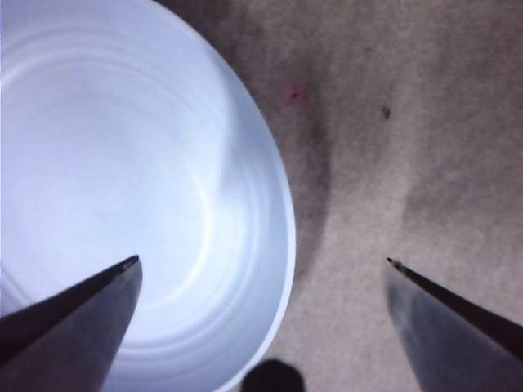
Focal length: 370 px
<question>Based on this wrist cam shot, is the blue plate at (122,187) left of where the TCP is now?</question>
<answer>yes</answer>
<question>Does the TCP fall short of the blue plate at (122,187) after 3.6 centimeters along its heading?</question>
<answer>yes</answer>
<question>how far up or down should you move the gripper, in its own frame, to line up on the blue plate at (122,187)?</question>
<answer>0.8 centimeters up</answer>
